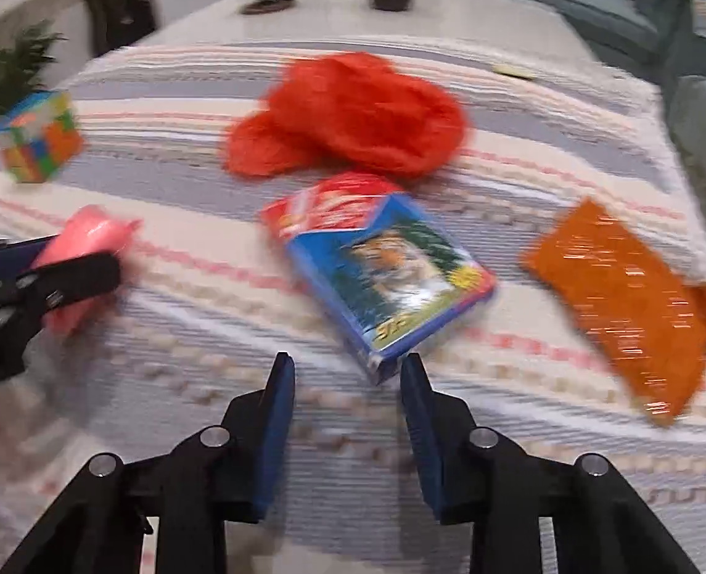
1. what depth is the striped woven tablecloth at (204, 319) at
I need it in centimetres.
Approximately 14.9 cm.
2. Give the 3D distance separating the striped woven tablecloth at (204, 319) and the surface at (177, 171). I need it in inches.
Approximately 4.5 in.
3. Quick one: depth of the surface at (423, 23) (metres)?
Approximately 0.418 m.
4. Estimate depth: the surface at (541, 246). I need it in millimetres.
Approximately 163 mm.
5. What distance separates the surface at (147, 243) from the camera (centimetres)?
Approximately 17.4 cm.
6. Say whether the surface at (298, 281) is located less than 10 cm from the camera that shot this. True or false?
False.
